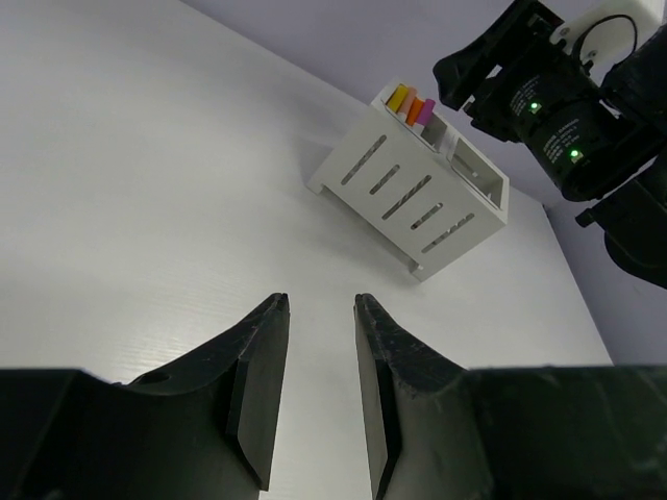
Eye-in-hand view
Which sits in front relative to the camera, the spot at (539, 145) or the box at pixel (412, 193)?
spot at (539, 145)
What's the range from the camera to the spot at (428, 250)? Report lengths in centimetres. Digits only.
47.5
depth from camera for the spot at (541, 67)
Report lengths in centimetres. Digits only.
30.8
